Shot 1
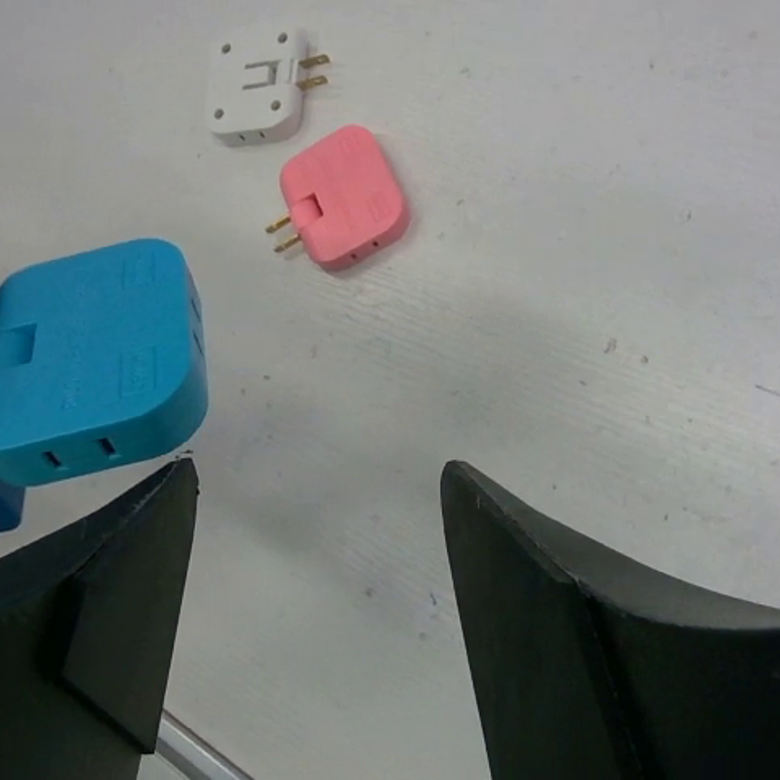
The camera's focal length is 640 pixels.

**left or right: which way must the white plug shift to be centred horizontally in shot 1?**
Right.

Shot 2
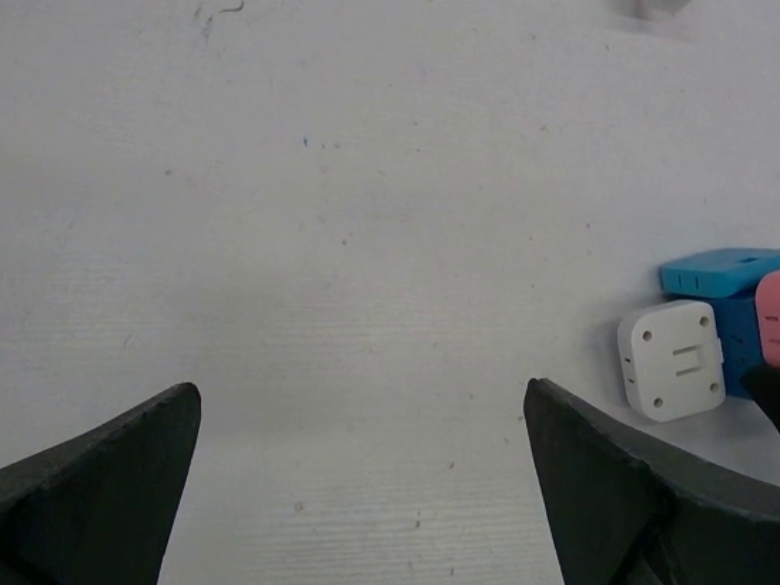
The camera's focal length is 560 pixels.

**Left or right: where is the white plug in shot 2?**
Right.

